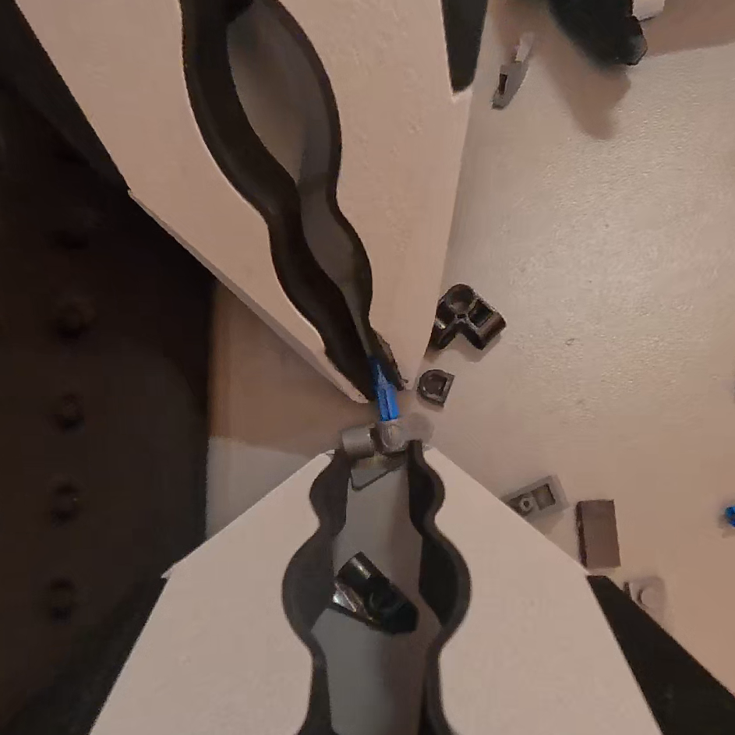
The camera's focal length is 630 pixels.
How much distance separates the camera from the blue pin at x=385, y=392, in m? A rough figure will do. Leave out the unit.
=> 0.15
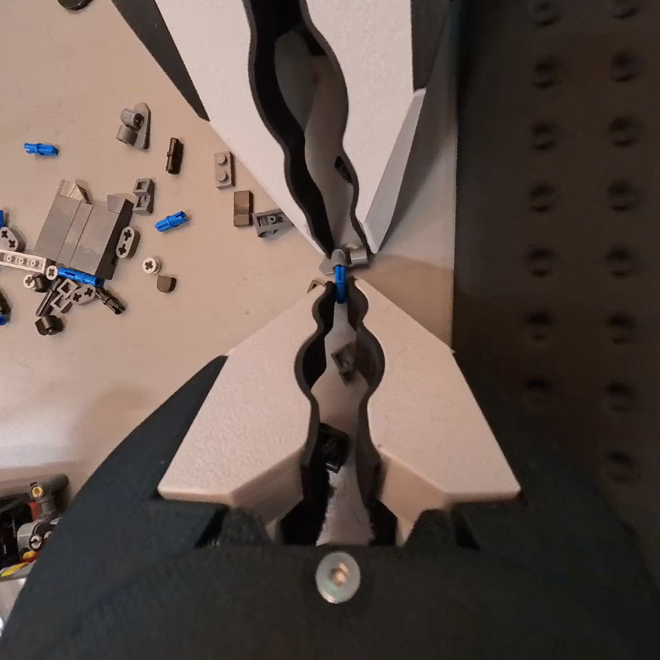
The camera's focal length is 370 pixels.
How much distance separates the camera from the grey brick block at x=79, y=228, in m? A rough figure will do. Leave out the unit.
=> 0.18
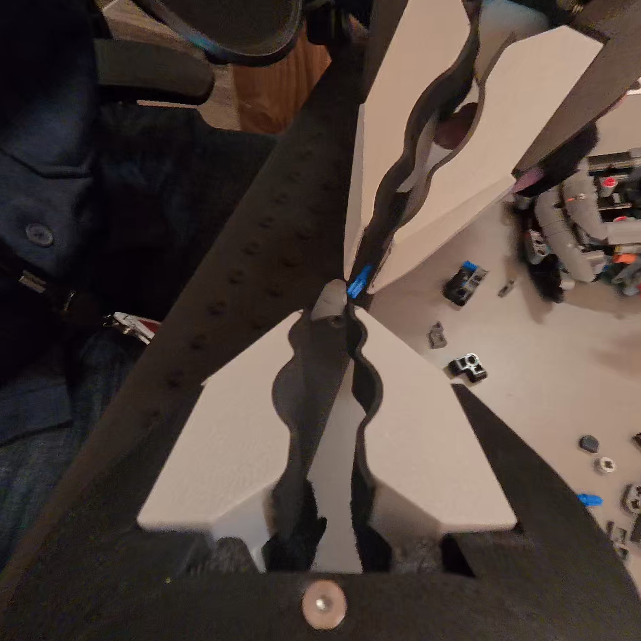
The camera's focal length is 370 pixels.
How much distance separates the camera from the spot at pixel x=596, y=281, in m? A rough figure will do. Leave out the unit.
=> 0.24
